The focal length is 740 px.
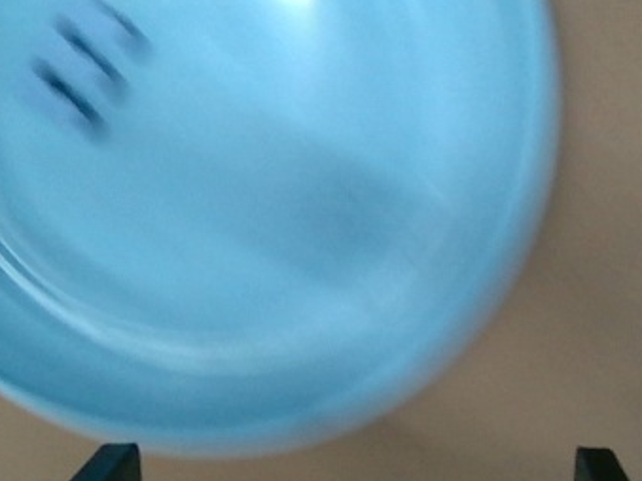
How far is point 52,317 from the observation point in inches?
9.12

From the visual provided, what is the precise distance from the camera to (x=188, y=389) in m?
0.227

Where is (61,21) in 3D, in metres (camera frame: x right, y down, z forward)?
(-0.071, -0.061, 0.210)

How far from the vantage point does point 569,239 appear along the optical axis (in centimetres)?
21.1

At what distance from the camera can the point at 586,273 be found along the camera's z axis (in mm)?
212

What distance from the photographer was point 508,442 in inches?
9.08

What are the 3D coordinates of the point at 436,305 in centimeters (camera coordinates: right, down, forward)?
(3.3, 1.8, 20.4)

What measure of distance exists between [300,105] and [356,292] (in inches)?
2.21

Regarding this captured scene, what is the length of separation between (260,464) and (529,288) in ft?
0.345

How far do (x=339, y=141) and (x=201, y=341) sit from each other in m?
0.074

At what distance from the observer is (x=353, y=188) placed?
208mm

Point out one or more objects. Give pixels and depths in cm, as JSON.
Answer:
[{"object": "dark letter", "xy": [86, 63], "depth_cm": 21.3}]

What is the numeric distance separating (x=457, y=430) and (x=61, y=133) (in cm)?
15.0

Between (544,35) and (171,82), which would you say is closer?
(544,35)

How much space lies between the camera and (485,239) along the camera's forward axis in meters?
0.196

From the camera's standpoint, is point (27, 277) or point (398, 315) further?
point (27, 277)

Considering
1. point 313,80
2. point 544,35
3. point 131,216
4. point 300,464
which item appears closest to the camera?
point 544,35

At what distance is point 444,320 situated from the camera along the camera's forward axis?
0.203 m
